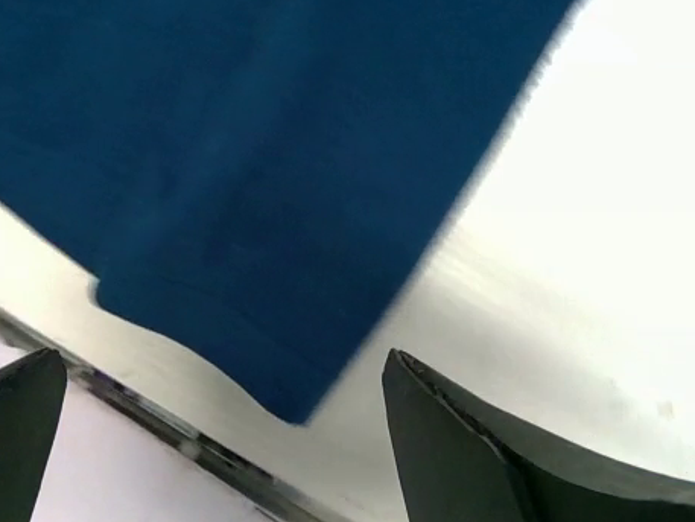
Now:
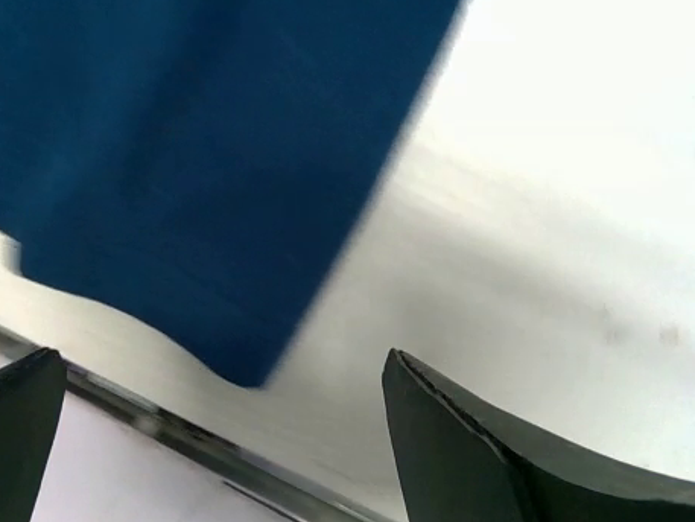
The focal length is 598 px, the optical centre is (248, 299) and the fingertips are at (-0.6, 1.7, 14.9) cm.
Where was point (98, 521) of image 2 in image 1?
out of view
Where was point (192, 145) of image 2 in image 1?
[266, 207]
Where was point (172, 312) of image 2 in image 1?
[229, 351]
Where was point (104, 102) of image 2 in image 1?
[193, 164]
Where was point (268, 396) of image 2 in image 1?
[307, 433]
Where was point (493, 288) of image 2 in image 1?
[513, 370]
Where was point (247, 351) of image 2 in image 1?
[293, 391]
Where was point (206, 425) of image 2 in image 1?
[245, 454]
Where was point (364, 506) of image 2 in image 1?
out of view
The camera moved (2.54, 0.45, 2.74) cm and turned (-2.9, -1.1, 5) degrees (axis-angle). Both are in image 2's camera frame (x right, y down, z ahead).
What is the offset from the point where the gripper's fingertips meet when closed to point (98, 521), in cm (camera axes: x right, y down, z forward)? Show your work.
Match in image 1: out of view, so can't triangulate
Depth ≈ 25.8 cm
Right of the camera = (x - centre x) * depth / focal length = (98 - 248) * 25.8 / 598 = -6.5 cm
Down from the camera = (y - centre y) * depth / focal length = (521 - 299) * 25.8 / 598 = 9.6 cm
From the fingertips = (right, down, depth) - fingertips = (-6.5, 9.6, 25.8) - (-0.6, 1.7, 14.9) = (-5.9, 7.9, 10.9) cm
Between the fingers? no
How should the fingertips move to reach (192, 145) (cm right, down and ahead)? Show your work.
Match in image 1: (266, 207)
Lens distortion: small
With the camera's turn undone = (266, 207) rotated by (2.9, 1.1, -5) degrees = (268, 174)
Parallax in x = 268 - 192 = 76 px
Pixels from centre = 268 - 248 = 20 px
Depth = (focal length * move right - pixels from centre * move ahead) / parallax = (598 * 2.54 - 20 * 2.74) / 76 = (1518.92 - 54.8) / 76 = 1464.12 / 76 = 19.3 cm
Right of the camera = (x - centre x) * depth / focal length = (192 - 248) * 19.3 / 598 = -1.8 cm
Down from the camera = (y - centre y) * depth / focal length = (145 - 299) * 19.3 / 598 = -5.0 cm
From the fingertips = (right, down, depth) - fingertips = (-1.8, -5.0, 19.3) - (-0.6, 1.7, 14.9) = (-1.2, -6.7, 4.4) cm
Between the fingers? no
